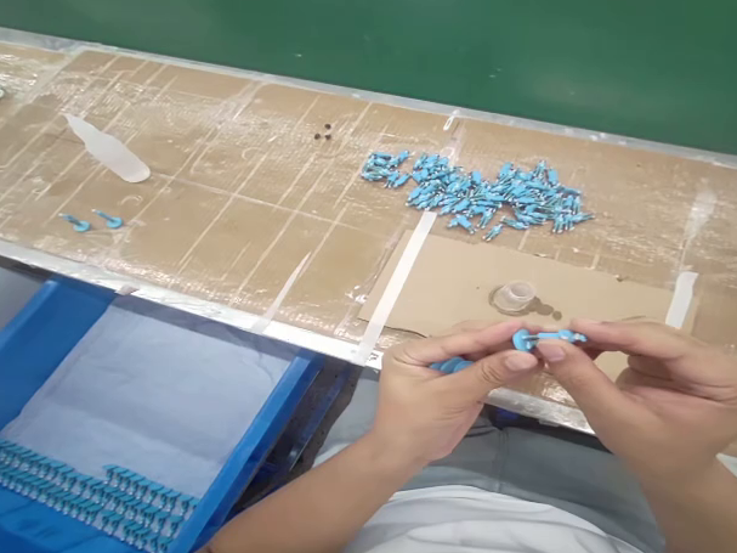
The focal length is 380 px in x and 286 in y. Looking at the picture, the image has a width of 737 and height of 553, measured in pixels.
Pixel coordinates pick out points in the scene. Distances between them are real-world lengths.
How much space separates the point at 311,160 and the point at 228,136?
125 millimetres

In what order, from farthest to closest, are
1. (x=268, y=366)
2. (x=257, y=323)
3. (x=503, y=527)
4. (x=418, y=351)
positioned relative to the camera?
1. (x=268, y=366)
2. (x=257, y=323)
3. (x=503, y=527)
4. (x=418, y=351)

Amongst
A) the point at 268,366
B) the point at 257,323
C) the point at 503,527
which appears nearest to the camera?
the point at 503,527

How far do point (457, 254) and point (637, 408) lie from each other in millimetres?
266

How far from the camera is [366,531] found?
0.893 feet

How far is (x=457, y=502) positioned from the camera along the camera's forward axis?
304 mm

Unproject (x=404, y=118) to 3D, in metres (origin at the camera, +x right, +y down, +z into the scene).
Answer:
(0.046, -0.254, 0.510)

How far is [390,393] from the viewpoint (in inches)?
8.78

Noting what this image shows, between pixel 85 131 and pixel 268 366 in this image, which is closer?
pixel 85 131

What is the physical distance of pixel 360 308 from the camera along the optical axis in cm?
38.7

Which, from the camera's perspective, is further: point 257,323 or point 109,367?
point 109,367

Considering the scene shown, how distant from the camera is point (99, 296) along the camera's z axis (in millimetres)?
644

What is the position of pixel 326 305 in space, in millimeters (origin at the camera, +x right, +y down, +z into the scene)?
(-43, 41, 395)

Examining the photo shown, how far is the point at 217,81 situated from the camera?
0.568 metres

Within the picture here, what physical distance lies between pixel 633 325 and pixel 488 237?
0.261 metres

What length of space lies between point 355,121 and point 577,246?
1.098 ft

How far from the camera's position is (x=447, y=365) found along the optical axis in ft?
0.754

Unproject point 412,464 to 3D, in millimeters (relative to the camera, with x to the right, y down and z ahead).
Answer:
(27, 154, 217)

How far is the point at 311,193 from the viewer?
0.469 metres

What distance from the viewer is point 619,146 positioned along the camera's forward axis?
0.458 meters

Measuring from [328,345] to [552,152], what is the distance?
0.386 m

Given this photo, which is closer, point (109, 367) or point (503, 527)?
point (503, 527)

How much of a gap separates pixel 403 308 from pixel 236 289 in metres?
0.183
